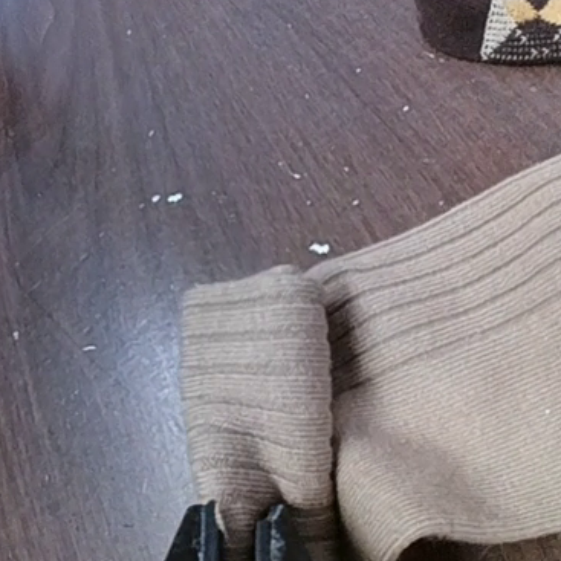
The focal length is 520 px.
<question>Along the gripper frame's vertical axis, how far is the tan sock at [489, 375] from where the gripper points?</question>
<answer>2.6 centimeters up</answer>
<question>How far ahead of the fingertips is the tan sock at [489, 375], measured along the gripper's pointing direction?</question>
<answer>1.3 centimeters</answer>
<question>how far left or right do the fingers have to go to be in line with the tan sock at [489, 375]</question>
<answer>5.0 centimeters to the right</answer>
